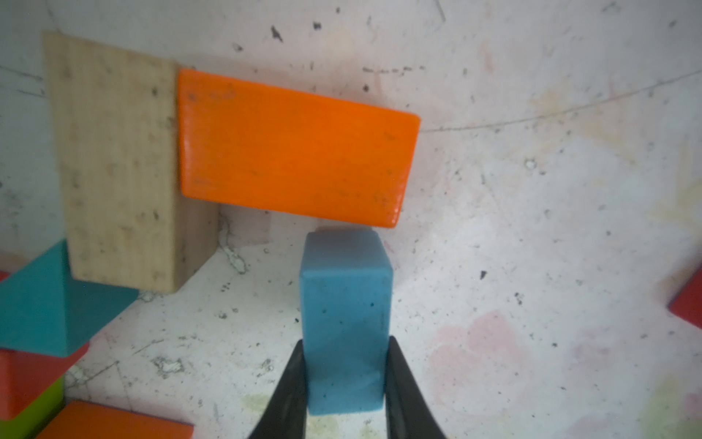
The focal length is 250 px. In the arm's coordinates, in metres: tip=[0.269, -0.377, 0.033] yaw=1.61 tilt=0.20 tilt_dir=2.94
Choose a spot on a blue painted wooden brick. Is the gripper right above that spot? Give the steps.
Blue painted wooden brick: at (344, 326)
Spot straight below the gripper: (344, 319)
Gap right in the image ≈ -0.001 m
Gap up in the image ≈ 0.023 m (as if seen from straight overhead; perspective puts the point's pixel below the landing spot)
Image right, in the arm's axes = (cos(yaw), sin(yaw)) = (cos(1.61), sin(1.61)) = (-0.039, 0.999)
Image up, in the arm's axes = (-sin(yaw), cos(yaw)) = (-0.999, -0.039)
Move = gap right · image right + gap up · image up = -0.001 · (-0.039, 0.999) + 0.023 · (-0.999, -0.039) = (-0.023, -0.002) m
New position = tip + move = (0.269, -0.377) + (-0.023, -0.002) = (0.246, -0.379) m
Distance to move = √((-0.023)² + (-0.002)²) = 0.023 m
Lined up (within 0.02 m)? 0.023 ≥ 0.02, so no
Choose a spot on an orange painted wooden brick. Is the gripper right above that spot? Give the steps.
Orange painted wooden brick: at (297, 149)
Spot straight below the gripper: (344, 319)
Gap right in the image ≈ -0.012 m
Gap up in the image ≈ 0.073 m
Image right, in the arm's axes = (cos(yaw), sin(yaw)) = (cos(1.61), sin(1.61)) = (-0.039, 0.999)
Image up, in the arm's axes = (-sin(yaw), cos(yaw)) = (-0.999, -0.039)
Move = gap right · image right + gap up · image up = -0.012 · (-0.039, 0.999) + 0.073 · (-0.999, -0.039) = (-0.072, -0.015) m
New position = tip + move = (0.269, -0.377) + (-0.072, -0.015) = (0.197, -0.392) m
Distance to move = √((-0.072)² + (-0.015)²) = 0.074 m
Lined up (within 0.02 m)? 0.074 ≥ 0.02, so no
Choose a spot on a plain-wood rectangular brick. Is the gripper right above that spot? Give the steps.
Plain-wood rectangular brick: at (114, 159)
Spot straight below the gripper: (344, 319)
Gap right in the image ≈ -0.058 m
Gap up in the image ≈ 0.070 m
Image right, in the arm's axes = (cos(yaw), sin(yaw)) = (cos(1.61), sin(1.61)) = (-0.039, 0.999)
Image up, in the arm's axes = (-sin(yaw), cos(yaw)) = (-0.999, -0.039)
Move = gap right · image right + gap up · image up = -0.058 · (-0.039, 0.999) + 0.070 · (-0.999, -0.039) = (-0.068, -0.061) m
New position = tip + move = (0.269, -0.377) + (-0.068, -0.061) = (0.201, -0.438) m
Distance to move = √((-0.068)² + (-0.061)²) = 0.091 m
Lined up (within 0.02 m)? 0.091 ≥ 0.02, so no
